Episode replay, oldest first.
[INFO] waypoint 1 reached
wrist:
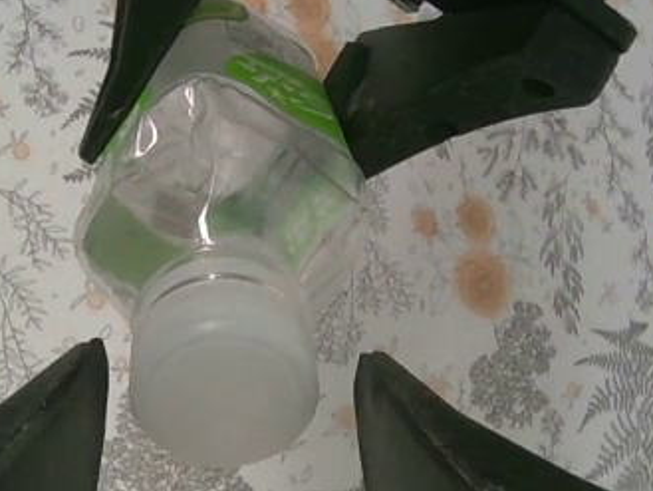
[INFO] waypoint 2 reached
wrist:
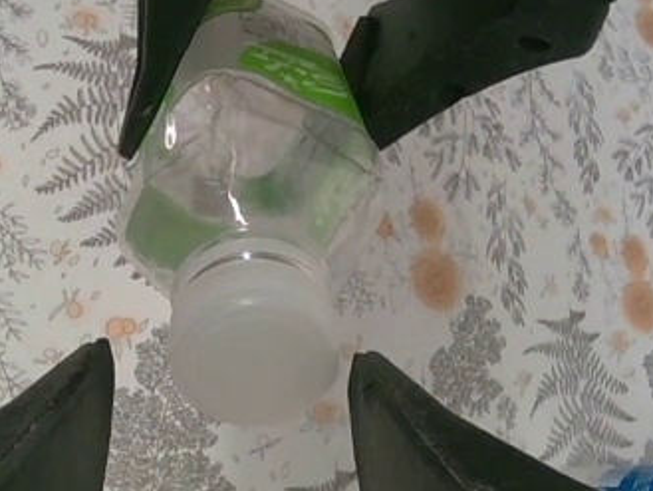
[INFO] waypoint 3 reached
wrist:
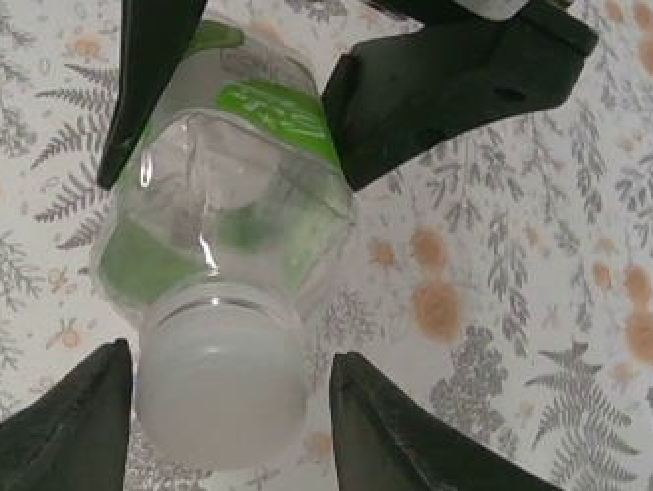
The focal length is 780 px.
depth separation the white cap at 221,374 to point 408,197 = 402 mm
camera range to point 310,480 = 448 mm
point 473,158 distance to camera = 585 mm
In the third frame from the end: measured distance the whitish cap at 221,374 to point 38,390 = 30 mm
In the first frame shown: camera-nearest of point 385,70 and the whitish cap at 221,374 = The whitish cap at 221,374
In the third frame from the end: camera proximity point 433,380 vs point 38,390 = Point 38,390
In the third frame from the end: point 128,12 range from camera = 181 mm
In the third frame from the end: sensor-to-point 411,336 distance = 478 mm
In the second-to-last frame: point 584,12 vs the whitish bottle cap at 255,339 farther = Point 584,12
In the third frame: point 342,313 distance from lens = 491 mm
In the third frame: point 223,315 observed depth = 144 mm
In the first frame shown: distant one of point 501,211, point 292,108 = Point 501,211
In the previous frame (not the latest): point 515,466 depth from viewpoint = 92 mm
